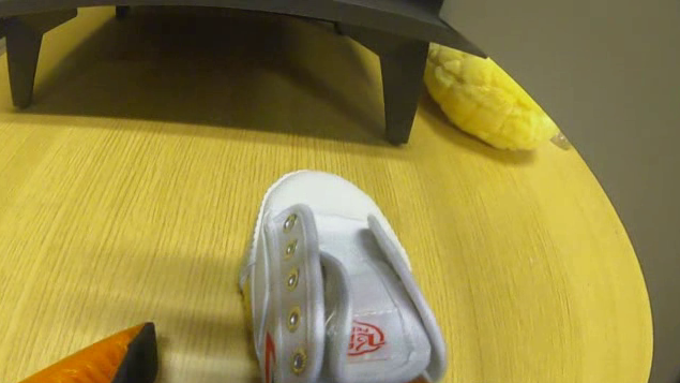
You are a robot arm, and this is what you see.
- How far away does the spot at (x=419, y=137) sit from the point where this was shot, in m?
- About 0.302 m
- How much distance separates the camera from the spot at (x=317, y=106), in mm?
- About 291 mm
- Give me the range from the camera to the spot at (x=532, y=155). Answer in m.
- About 0.353 m
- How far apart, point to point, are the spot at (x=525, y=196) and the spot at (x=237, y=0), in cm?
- About 29.3 cm
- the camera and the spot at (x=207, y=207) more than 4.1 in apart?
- Yes
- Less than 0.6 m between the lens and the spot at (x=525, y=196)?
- Yes
